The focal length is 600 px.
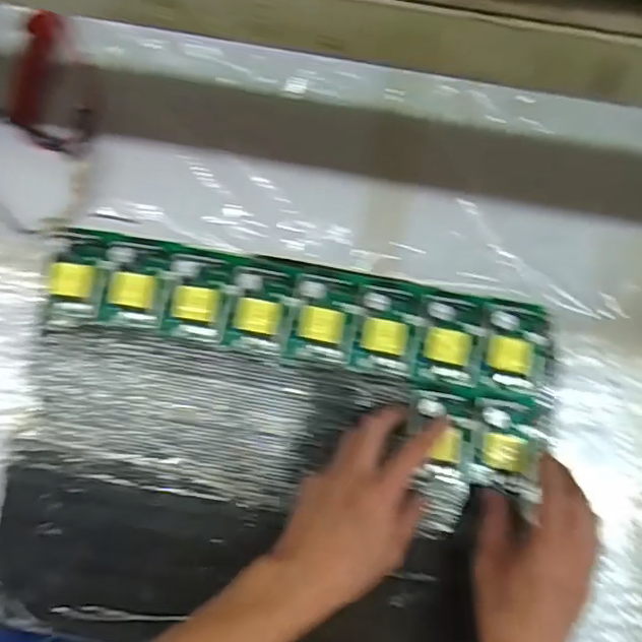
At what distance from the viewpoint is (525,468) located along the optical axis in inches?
20.17

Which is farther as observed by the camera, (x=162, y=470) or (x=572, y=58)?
(x=162, y=470)

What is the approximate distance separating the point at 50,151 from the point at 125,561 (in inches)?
15.80

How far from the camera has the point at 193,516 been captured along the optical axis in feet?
1.769

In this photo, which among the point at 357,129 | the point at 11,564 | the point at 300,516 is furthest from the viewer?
the point at 357,129

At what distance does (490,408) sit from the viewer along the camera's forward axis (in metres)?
0.523

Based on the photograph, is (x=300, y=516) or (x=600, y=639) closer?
(x=300, y=516)

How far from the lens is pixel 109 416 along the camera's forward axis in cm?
54.5

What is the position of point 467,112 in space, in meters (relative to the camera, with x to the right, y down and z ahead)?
(0.158, -0.224, 0.647)

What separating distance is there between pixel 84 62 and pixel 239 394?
0.393 metres

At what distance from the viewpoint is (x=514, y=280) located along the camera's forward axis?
0.603 metres

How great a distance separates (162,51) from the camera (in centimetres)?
65.3

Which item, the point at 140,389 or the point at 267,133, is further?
the point at 267,133

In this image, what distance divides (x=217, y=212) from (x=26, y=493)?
1.048ft

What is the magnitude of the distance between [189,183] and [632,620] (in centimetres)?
60.3

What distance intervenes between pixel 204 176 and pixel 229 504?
1.071 feet

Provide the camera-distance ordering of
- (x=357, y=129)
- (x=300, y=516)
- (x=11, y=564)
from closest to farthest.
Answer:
(x=300, y=516)
(x=11, y=564)
(x=357, y=129)

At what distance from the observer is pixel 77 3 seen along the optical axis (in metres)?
0.228

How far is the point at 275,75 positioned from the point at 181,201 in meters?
0.170

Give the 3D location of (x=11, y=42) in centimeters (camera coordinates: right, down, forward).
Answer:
(-32.4, -29.2, 63.2)

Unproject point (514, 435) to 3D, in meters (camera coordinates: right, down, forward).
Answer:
(0.169, 0.100, 0.526)

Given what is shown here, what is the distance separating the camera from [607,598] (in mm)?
576

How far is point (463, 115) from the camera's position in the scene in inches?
25.51
